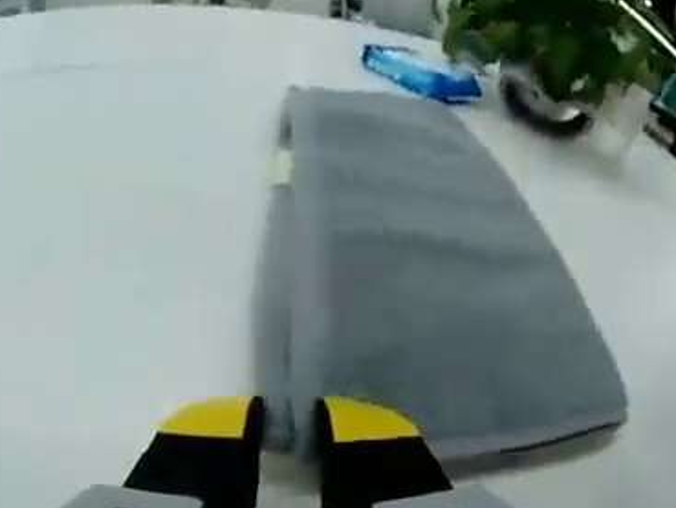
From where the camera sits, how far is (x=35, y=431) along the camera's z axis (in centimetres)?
9.8

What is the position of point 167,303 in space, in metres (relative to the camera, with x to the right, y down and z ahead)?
(-0.074, 0.022, 0.159)

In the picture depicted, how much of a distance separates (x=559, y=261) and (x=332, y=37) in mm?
667

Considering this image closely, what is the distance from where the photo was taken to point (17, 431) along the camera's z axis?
94mm

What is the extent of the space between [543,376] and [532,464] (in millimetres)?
41

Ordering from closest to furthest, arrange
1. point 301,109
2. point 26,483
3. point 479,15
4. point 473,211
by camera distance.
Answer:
point 26,483 → point 473,211 → point 301,109 → point 479,15

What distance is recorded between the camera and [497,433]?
0.134 m

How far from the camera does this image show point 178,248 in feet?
0.606

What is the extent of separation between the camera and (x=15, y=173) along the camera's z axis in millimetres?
194

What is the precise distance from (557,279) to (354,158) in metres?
0.155

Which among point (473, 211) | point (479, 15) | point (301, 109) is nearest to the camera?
point (473, 211)

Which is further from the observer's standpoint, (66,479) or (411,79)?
(411,79)

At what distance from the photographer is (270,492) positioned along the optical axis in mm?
112

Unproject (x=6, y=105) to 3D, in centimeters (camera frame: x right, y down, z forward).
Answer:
(-32.4, -14.7, 26.1)

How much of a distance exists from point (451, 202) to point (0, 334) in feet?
0.855

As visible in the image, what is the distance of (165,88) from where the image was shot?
339mm

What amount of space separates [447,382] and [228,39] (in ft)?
1.960

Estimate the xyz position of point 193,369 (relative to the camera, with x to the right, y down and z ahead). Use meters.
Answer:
(-0.055, 0.046, 0.140)

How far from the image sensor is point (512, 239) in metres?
0.234

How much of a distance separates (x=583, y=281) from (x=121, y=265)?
301 mm

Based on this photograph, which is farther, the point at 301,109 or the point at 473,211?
the point at 301,109

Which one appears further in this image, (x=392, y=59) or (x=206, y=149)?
(x=392, y=59)

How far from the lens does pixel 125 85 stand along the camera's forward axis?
33.3 centimetres
